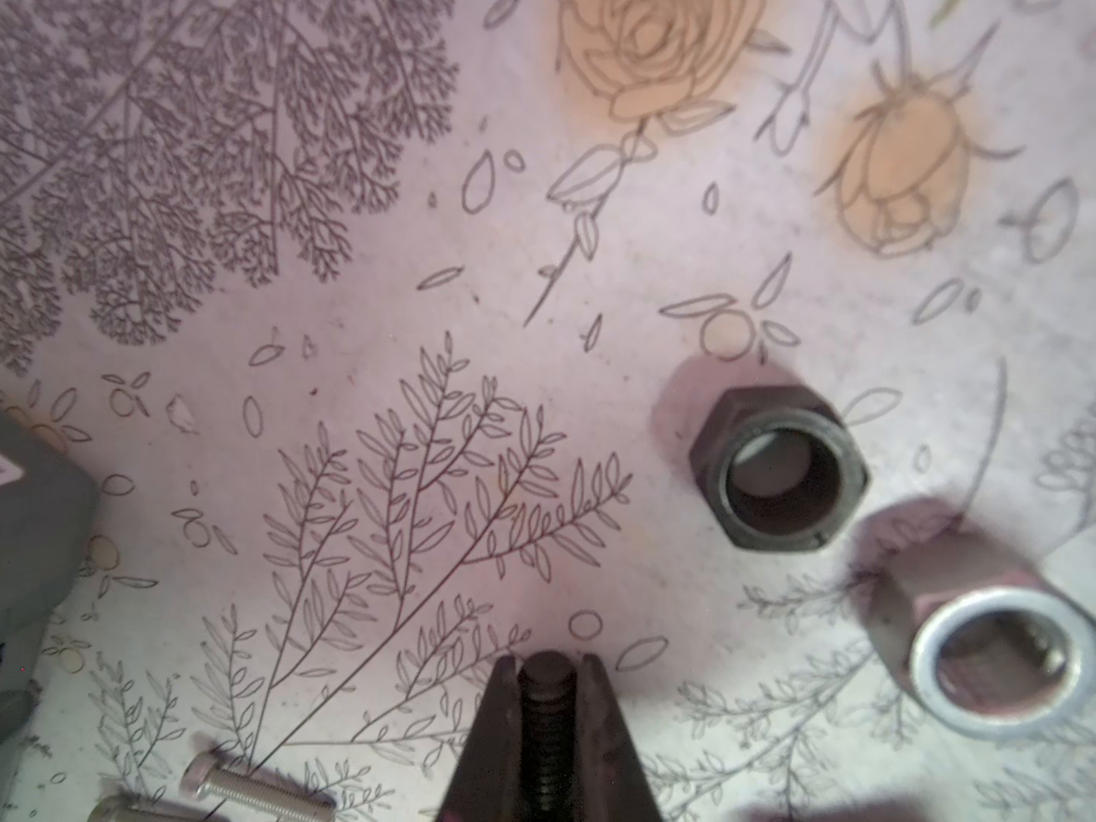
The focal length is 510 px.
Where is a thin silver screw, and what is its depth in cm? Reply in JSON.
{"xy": [208, 779], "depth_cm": 11.7}
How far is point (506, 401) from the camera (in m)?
0.08
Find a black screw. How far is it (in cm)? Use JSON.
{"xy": [549, 673], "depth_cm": 8.7}
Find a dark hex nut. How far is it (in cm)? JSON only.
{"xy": [778, 467], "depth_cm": 7.6}
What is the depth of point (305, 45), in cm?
7.4
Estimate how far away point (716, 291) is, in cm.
7.3
